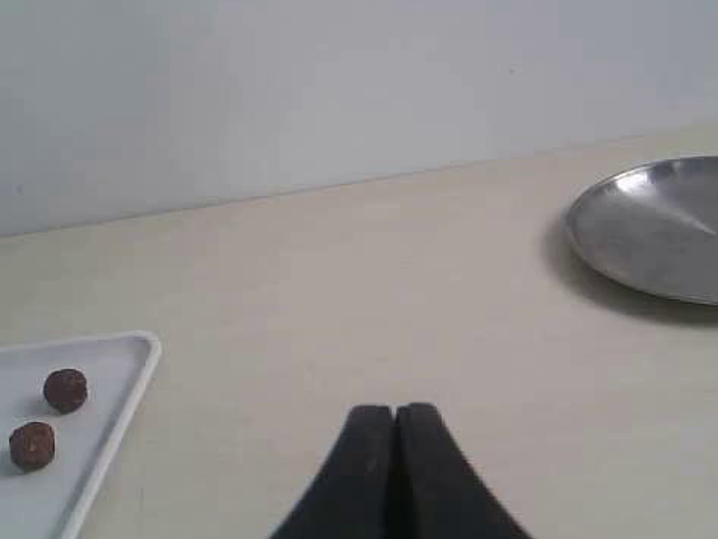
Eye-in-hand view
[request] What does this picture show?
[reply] It shows a gripper's view of a light table with a white tray holding two dark round items on one side and a silver metal dish on the other.
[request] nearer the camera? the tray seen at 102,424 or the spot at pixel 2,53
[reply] The tray seen at 102,424
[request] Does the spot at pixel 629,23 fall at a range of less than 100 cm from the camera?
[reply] Yes
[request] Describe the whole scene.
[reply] A pale tabletop stands against a plain, light wall. A white tray with two small dark brown round objects is partly in view on the left, and a shiny round metal dish is cut off by the right edge. The dark jaws of a gripper reach in from the bottom, close together and holding nothing visible.
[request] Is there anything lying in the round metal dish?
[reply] No, the part of the dish that can be seen is empty.
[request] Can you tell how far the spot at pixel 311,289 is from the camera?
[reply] 52.7 cm
